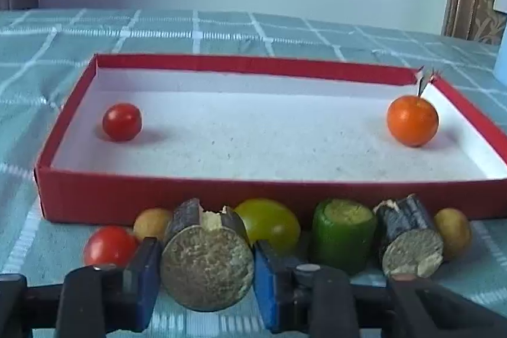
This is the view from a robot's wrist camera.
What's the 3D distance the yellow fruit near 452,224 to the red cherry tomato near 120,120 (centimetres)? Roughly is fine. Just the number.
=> 22
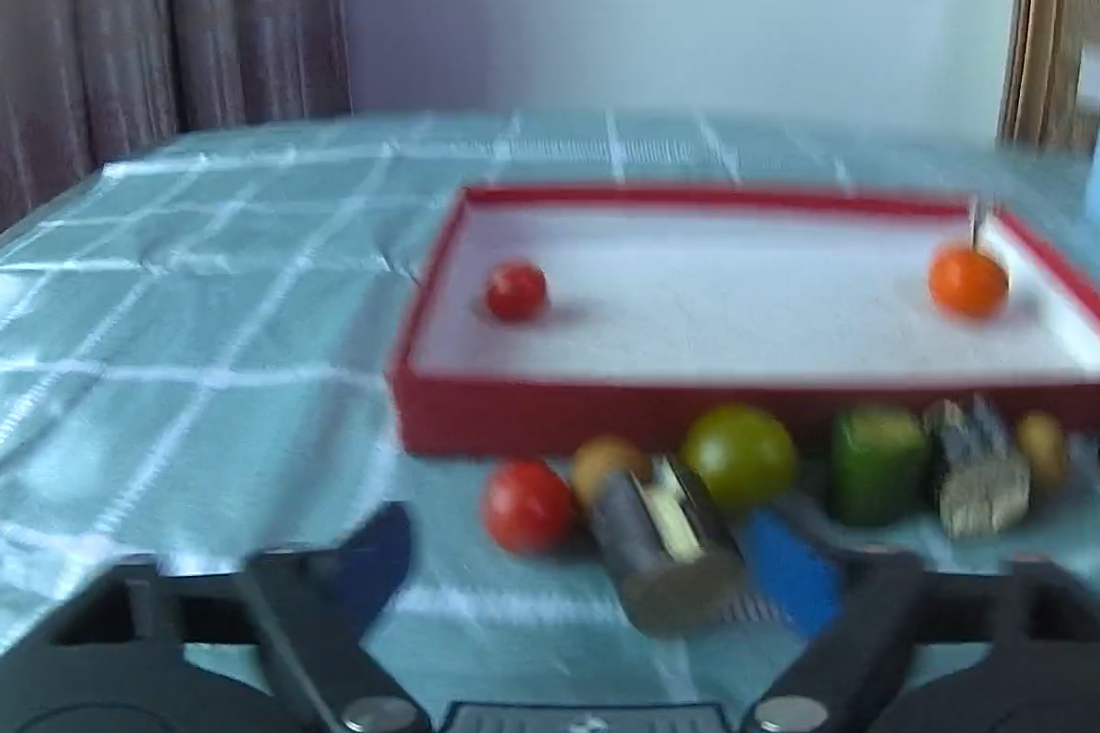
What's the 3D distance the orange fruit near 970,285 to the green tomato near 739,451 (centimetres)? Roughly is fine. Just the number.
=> 19
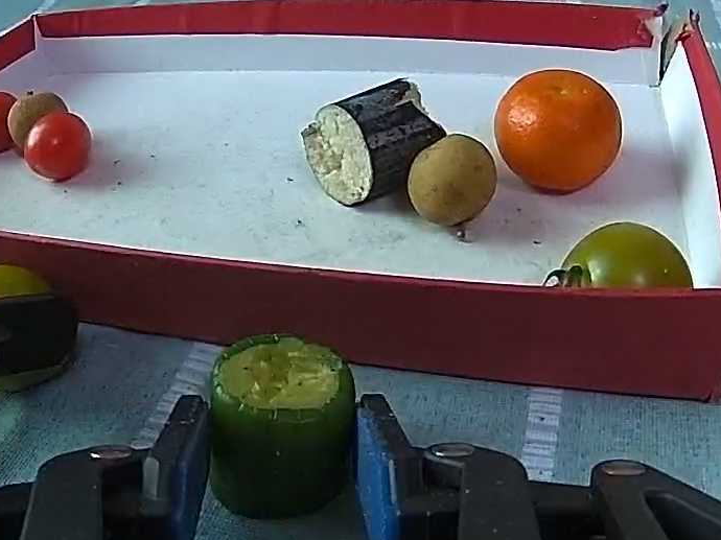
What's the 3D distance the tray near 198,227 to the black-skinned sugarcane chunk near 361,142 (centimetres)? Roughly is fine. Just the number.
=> 6
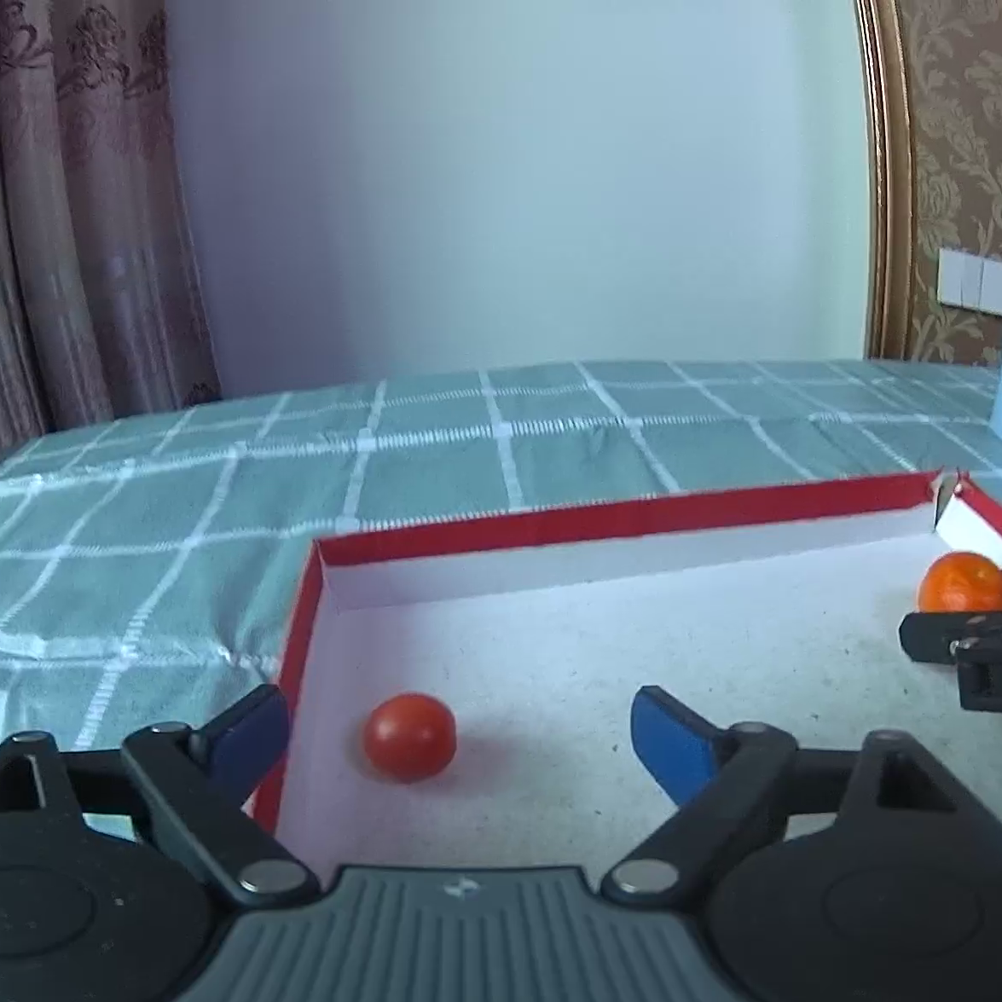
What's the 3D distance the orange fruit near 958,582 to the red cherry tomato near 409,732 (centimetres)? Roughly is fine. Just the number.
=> 22
